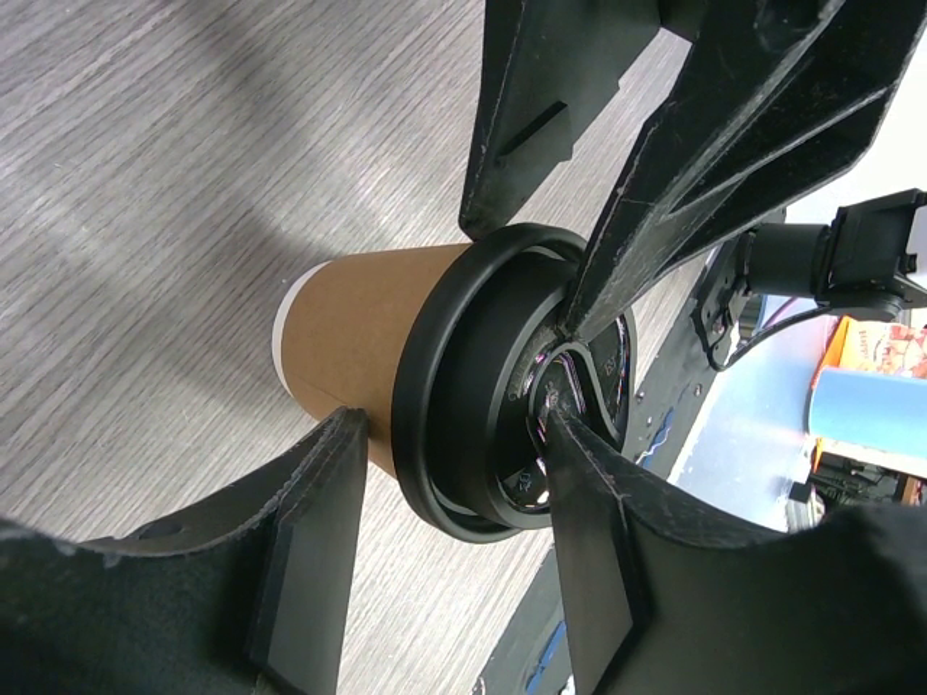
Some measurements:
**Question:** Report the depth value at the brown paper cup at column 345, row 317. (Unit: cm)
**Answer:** 16.5 centimeters

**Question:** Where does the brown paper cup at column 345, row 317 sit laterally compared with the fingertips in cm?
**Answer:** 3.1 centimeters left

